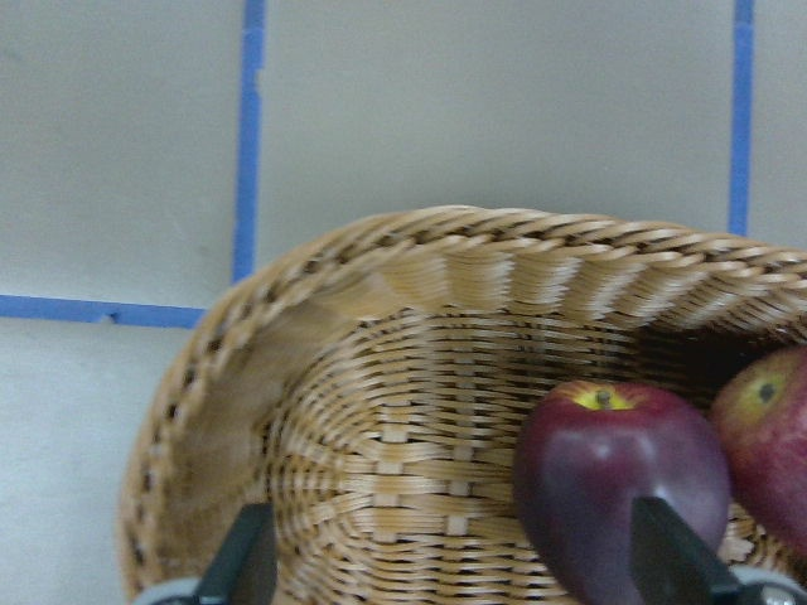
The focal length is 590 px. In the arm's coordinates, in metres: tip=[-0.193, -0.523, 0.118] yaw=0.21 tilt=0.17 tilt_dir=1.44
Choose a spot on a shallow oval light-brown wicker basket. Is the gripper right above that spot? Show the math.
Shallow oval light-brown wicker basket: pixel (357, 387)
Going straight down, the gripper lands at: (421, 445)
Gap right in the image ≈ -0.027 m
Gap up in the image ≈ 0.026 m
Image right, in the arm's axes = (cos(yaw), sin(yaw)) = (cos(0.21), sin(0.21)) = (0.978, 0.208)
Image up, in the arm's axes = (-sin(yaw), cos(yaw)) = (-0.208, 0.978)
Move = gap right * image right + gap up * image up = -0.027 * (0.978, 0.208) + 0.026 * (-0.208, 0.978) = (-0.032, 0.020) m
New position = tip + move = (-0.193, -0.523) + (-0.032, 0.020) = (-0.225, -0.503) m
Length of the move = sqrt((-0.032)^2 + 0.020^2) = 0.038 m
Lined up (within 0.02 m)? 0.038 >= 0.02, so no
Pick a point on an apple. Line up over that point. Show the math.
Apple: pixel (598, 446)
Going straight down, the gripper lands at: (421, 445)
Gap right in the image ≈ 0.057 m
Gap up in the image ≈ 0.008 m
Image right, in the arm's axes = (cos(yaw), sin(yaw)) = (cos(0.21), sin(0.21)) = (0.978, 0.208)
Image up, in the arm's axes = (-sin(yaw), cos(yaw)) = (-0.208, 0.978)
Move = gap right * image right + gap up * image up = 0.057 * (0.978, 0.208) + 0.008 * (-0.208, 0.978) = (0.054, 0.020) m
New position = tip + move = (-0.193, -0.523) + (0.054, 0.020) = (-0.139, -0.503) m
Length of the move = sqrt(0.054^2 + 0.020^2) = 0.058 m
Lined up before the move (within 0.02 m)? 0.058 >= 0.02, so no
